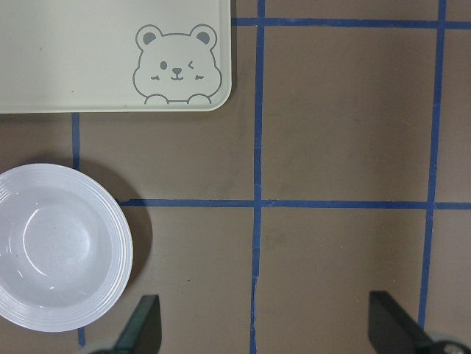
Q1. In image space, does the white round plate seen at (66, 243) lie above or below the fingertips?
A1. Above.

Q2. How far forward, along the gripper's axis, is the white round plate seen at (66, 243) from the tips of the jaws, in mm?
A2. ~301mm.

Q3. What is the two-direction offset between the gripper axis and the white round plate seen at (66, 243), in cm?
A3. 24.6cm left, 6.6cm down.

